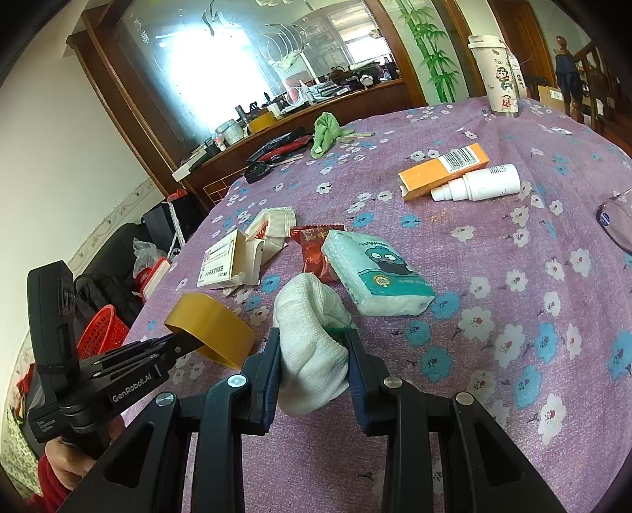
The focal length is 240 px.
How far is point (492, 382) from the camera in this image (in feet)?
0.309

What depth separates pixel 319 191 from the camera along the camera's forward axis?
34.1 cm

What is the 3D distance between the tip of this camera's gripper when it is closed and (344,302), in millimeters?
63

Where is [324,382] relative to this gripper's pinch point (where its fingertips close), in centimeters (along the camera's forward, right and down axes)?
(-3.1, 0.5, 1.1)

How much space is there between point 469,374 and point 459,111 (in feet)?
1.884

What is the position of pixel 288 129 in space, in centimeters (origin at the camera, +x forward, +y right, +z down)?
(76.5, -8.1, -51.9)

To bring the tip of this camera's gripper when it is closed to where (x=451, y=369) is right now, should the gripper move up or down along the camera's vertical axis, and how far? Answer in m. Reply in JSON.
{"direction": "down", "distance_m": 0.019}

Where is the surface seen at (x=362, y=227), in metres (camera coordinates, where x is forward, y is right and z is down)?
(0.245, 0.053, -0.047)

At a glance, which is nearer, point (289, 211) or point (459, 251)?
point (459, 251)

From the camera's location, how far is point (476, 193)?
186mm

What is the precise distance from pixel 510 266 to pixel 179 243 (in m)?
1.207

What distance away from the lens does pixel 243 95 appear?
99.0cm

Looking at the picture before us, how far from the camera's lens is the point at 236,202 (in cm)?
50.5

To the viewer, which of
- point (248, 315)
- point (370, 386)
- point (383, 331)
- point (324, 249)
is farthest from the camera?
point (248, 315)

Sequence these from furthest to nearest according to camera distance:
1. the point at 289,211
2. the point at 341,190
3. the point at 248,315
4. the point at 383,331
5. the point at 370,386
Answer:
the point at 341,190 > the point at 289,211 > the point at 248,315 > the point at 383,331 > the point at 370,386

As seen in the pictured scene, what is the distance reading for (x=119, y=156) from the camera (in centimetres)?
115.6

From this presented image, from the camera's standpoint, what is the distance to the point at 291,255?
26.1 cm

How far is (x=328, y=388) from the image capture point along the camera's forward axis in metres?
0.099

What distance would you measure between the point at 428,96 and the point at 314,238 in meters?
0.844

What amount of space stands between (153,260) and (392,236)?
3.947ft

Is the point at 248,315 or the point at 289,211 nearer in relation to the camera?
the point at 248,315

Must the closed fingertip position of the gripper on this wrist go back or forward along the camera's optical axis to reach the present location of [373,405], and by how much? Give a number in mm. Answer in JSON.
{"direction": "back", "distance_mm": 57}

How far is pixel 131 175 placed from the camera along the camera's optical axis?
4.156 feet

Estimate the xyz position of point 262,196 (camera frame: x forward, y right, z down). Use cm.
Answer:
(44.9, -9.3, -14.9)

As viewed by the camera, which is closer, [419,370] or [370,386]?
[370,386]

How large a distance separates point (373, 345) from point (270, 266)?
0.501ft

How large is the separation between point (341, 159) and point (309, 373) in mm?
414
